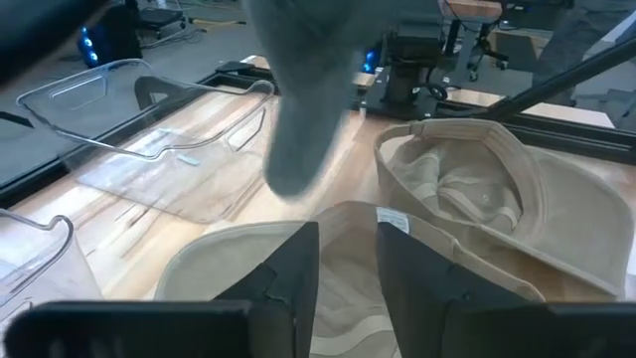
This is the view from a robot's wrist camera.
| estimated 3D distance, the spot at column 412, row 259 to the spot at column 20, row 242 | 41.9 centimetres |
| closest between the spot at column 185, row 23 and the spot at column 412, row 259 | the spot at column 412, row 259 |
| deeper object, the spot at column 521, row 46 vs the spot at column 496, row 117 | the spot at column 521, row 46 |
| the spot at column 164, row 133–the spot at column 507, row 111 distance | 53.6 centimetres |
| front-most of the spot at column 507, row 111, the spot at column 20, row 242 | the spot at column 20, row 242 |
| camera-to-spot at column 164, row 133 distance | 50.3 centimetres |
